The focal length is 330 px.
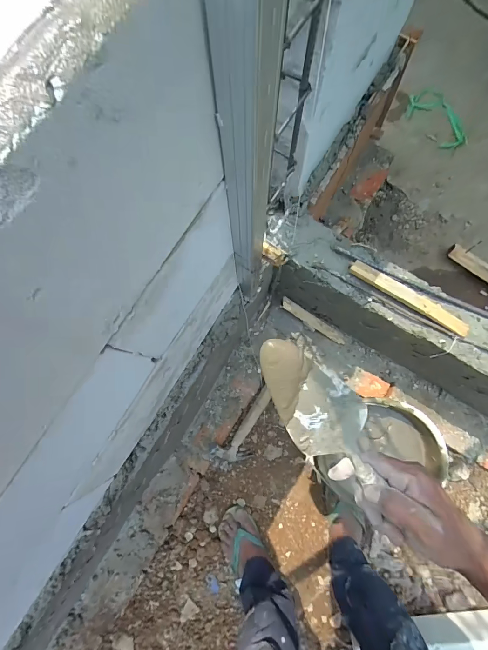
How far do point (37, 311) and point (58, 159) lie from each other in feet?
0.313

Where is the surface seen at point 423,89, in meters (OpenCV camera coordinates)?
(0.712, -0.937, 1.328)

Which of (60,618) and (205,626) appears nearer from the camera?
(60,618)

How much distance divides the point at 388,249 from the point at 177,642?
1473mm

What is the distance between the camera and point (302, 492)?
102.9 cm

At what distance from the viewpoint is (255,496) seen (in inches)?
40.79

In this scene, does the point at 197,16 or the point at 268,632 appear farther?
the point at 268,632

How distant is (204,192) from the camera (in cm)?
34.1

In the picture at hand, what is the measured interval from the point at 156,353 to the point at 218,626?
0.968m

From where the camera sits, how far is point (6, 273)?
17.9cm

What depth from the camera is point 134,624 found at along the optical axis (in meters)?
0.973

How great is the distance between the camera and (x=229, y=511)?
101.0cm

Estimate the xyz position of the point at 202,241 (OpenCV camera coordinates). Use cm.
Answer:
(-5.1, -10.2, 40.8)

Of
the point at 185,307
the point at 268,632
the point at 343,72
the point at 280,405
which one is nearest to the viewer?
the point at 280,405

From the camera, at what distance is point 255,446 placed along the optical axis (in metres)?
1.055

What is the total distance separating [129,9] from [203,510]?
3.686 ft

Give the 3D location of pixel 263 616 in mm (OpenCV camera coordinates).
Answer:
(43, 642, 736)

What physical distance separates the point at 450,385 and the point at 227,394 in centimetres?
68.6

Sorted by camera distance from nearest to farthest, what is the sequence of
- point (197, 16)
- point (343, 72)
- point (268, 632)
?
point (197, 16) < point (343, 72) < point (268, 632)

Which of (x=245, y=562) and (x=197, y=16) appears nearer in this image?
(x=197, y=16)

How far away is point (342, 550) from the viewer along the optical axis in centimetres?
89.2

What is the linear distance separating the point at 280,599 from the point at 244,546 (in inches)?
6.87

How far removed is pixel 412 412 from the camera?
2.707 feet
